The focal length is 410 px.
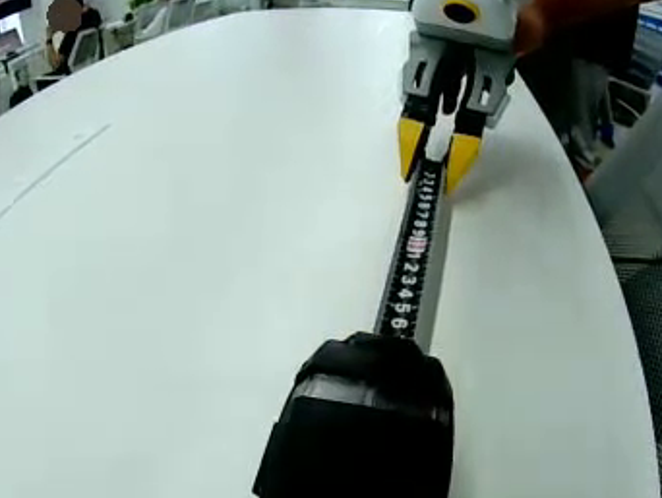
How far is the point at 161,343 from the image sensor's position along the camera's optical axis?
0.693 feet

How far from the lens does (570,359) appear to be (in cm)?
19.6

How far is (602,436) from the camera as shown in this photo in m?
0.157

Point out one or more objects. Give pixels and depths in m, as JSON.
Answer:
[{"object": "black case", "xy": [355, 475], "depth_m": 0.078}]

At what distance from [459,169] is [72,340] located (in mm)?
290

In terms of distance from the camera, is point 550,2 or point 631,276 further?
point 550,2

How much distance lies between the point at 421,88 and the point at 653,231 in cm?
22.2

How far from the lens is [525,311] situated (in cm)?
22.5

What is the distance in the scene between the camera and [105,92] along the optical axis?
0.678m

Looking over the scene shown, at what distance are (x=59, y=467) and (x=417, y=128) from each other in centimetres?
32.0

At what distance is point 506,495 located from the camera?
14.1 cm

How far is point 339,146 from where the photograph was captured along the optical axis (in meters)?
0.394

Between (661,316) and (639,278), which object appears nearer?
(661,316)

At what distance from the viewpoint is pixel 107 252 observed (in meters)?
0.278

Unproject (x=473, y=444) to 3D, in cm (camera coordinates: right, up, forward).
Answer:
(6.4, -8.7, 16.2)

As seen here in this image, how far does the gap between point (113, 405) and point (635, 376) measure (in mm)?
294

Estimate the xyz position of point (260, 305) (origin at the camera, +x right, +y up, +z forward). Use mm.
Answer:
(-41, -32, 232)

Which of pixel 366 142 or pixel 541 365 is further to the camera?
pixel 366 142
